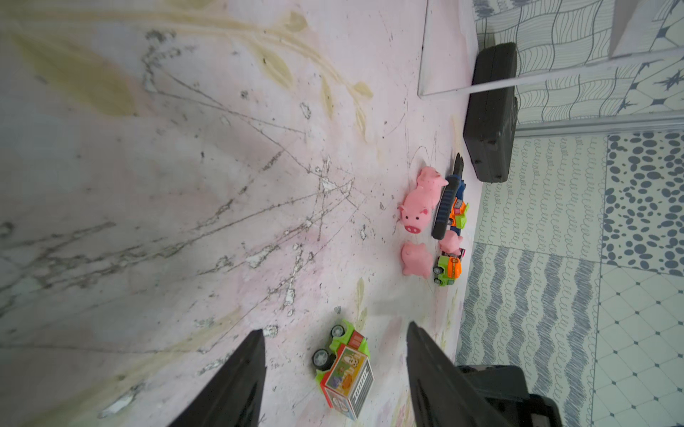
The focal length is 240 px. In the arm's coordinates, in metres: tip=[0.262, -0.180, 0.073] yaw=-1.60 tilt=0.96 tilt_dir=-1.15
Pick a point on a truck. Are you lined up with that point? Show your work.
Truck: at (343, 365)
Where the gripper would land if lowered straight down: (250, 298)
Gap right in the image ≈ 0.055 m
Gap up in the image ≈ -0.060 m
Image right, in the arm's axes = (cos(yaw), sin(yaw)) = (cos(-1.60), sin(-1.60)) = (-0.029, -1.000)
Image up, in the arm's axes = (-sin(yaw), cos(yaw)) = (1.000, -0.029)
Move = gap right · image right + gap up · image up = 0.055 · (-0.029, -1.000) + (-0.060) · (1.000, -0.029) = (-0.062, -0.053) m
New position = tip + move = (0.262, -0.180) + (-0.062, -0.053) = (0.200, -0.233) m
Distance to move = √((-0.062)² + (-0.053)²) = 0.082 m
Lined up (within 0.02 m)? 0.082 ≥ 0.02, so no
